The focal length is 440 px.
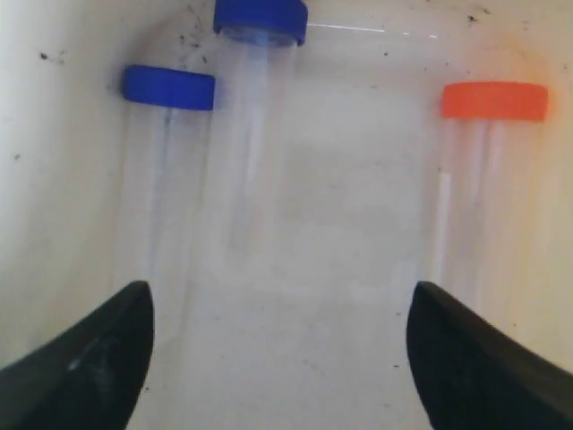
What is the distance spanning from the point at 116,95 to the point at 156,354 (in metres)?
0.115

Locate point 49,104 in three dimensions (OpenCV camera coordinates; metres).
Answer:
(-0.070, -0.027, 0.132)

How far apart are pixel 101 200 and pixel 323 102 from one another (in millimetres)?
97

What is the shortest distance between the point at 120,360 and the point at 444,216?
0.480ft

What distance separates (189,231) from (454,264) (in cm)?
11.5

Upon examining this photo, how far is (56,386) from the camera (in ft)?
0.232

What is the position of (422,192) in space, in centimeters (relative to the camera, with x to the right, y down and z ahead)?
(5.8, -0.2, 18.8)

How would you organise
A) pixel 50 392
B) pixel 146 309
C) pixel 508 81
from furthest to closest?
1. pixel 508 81
2. pixel 146 309
3. pixel 50 392

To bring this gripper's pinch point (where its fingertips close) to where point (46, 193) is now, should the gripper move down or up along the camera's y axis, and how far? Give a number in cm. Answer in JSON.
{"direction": "up", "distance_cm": 3.3}

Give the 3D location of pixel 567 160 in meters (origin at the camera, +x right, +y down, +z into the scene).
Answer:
(0.110, -0.014, 0.174)

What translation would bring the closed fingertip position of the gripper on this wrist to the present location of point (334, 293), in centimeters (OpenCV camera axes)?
(2.2, 1.1, 7.4)

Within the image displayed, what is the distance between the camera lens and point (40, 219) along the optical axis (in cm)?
13.7

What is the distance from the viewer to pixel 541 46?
0.163 metres

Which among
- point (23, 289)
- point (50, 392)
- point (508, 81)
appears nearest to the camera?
point (50, 392)

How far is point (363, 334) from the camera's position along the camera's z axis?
0.194m

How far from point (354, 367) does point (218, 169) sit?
106 millimetres

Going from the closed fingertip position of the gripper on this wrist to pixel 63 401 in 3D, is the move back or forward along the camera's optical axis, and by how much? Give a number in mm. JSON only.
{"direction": "back", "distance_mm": 51}

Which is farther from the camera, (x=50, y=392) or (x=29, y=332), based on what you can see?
(x=29, y=332)

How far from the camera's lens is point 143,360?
0.265 feet

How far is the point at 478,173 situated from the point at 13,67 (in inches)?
6.60

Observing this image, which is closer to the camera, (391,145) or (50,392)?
(50,392)

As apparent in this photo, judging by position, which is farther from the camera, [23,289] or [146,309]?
[23,289]

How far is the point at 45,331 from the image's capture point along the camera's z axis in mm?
149

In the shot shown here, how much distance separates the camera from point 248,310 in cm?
19.7

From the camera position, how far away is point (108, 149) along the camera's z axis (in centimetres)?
16.8

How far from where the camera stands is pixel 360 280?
19.3cm

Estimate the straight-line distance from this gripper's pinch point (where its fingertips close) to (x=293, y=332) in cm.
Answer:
8.2
